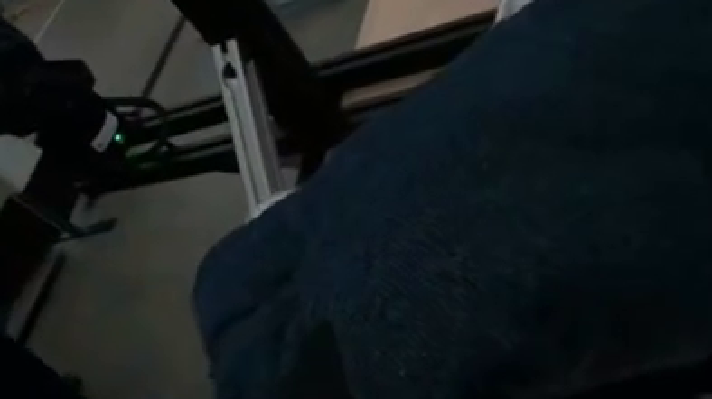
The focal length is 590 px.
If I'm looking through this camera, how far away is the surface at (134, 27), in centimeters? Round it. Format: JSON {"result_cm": 292}
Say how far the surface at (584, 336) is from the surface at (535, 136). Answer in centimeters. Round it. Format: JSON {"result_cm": 3}
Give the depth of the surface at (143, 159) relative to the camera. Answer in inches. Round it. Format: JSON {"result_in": 20}
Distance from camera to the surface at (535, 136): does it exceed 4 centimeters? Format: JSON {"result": true}
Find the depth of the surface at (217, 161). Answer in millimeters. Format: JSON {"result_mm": 458}
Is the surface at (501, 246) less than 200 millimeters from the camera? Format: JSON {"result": true}
